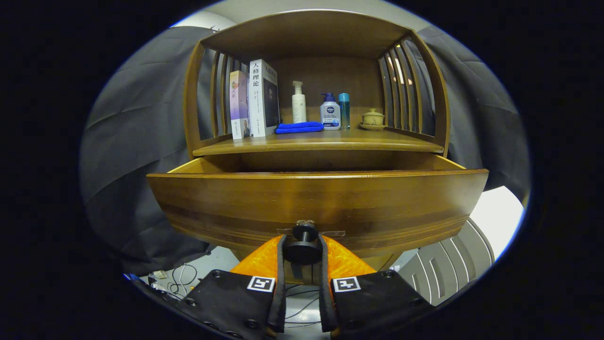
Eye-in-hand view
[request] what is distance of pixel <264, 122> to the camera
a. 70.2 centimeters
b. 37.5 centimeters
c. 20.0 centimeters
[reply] b. 37.5 centimeters
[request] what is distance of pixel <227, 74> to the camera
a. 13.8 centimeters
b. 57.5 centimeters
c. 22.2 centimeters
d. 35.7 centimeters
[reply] d. 35.7 centimeters
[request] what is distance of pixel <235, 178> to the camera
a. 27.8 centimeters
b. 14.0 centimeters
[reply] b. 14.0 centimeters
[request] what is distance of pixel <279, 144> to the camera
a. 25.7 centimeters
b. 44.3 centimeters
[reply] a. 25.7 centimeters
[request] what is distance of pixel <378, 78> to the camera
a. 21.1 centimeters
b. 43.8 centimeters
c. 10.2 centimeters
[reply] b. 43.8 centimeters
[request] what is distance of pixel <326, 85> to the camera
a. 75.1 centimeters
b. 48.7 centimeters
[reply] b. 48.7 centimeters
